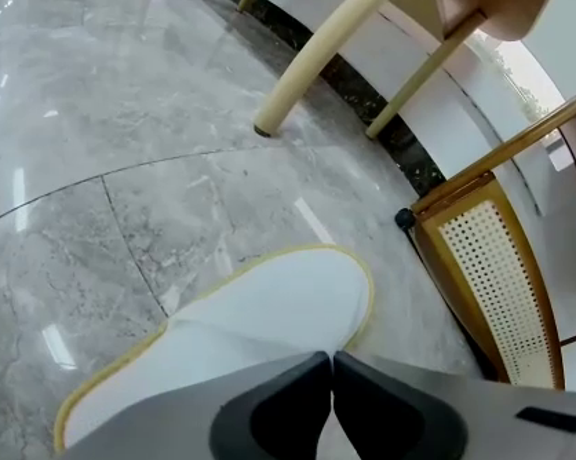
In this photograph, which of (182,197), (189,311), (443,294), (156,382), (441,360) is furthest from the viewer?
(443,294)

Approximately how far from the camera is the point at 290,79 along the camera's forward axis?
0.752 ft

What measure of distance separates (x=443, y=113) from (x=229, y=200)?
0.615 metres

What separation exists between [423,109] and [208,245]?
65.1cm

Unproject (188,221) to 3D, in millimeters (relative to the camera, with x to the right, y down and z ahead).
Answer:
(-80, -8, 165)

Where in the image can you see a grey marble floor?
[47, 105]

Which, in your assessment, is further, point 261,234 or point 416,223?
point 416,223

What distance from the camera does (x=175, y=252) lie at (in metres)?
0.147

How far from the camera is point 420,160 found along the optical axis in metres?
0.529

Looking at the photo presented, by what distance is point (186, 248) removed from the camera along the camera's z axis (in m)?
0.152

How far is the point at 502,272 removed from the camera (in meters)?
0.236

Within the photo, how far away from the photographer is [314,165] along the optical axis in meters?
0.310

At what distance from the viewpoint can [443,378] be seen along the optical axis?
0.054 metres

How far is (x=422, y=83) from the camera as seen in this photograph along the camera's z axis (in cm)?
40.0

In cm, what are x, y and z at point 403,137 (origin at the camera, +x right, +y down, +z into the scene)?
(33.3, -29.1, 54.4)

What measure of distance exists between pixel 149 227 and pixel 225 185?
81 millimetres

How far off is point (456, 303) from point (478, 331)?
0.083m
